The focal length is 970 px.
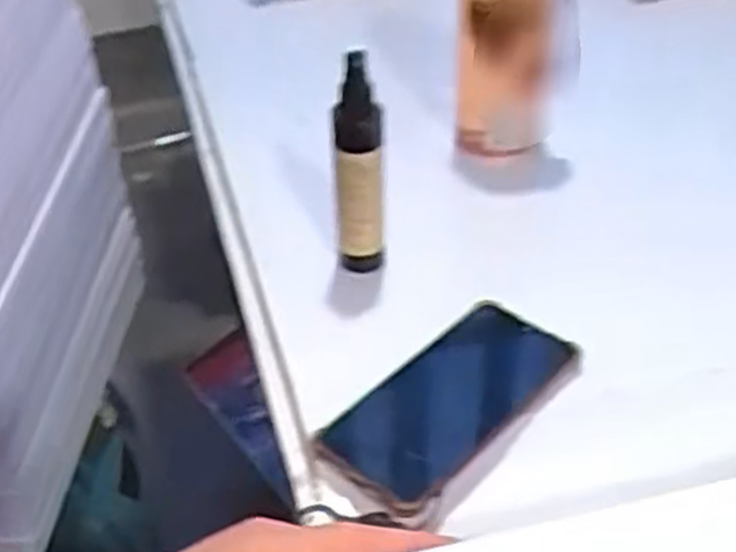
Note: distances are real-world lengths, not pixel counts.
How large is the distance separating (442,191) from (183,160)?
1.49 m

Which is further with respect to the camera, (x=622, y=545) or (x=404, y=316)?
(x=404, y=316)

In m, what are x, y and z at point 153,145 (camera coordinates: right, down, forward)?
(-0.553, -0.335, 2.519)

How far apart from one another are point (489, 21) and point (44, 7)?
1.156ft

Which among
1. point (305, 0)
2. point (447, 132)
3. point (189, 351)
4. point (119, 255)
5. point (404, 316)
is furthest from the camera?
point (189, 351)

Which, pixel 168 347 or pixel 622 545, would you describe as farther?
pixel 168 347

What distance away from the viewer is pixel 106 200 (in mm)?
846

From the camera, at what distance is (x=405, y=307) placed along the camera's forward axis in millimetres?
1063

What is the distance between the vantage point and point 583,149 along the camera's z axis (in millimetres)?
1075

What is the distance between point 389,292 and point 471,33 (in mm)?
308

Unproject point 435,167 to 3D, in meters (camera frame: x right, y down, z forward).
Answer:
(0.059, -0.094, 0.850)

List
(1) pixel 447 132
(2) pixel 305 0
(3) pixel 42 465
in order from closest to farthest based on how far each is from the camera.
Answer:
(3) pixel 42 465
(1) pixel 447 132
(2) pixel 305 0

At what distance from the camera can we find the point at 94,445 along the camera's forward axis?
3.131ft

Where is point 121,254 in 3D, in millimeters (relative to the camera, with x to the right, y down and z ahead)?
(-248, -22, 977)

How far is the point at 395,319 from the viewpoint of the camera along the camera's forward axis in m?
1.07

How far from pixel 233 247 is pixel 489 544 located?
35.4cm

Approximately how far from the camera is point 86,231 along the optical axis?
78.8 centimetres

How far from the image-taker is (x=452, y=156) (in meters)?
0.83

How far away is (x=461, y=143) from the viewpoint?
0.83 metres

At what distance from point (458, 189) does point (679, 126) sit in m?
0.34

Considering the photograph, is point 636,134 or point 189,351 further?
point 189,351

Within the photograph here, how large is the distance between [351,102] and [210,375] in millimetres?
1010

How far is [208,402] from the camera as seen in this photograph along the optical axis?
1432 millimetres
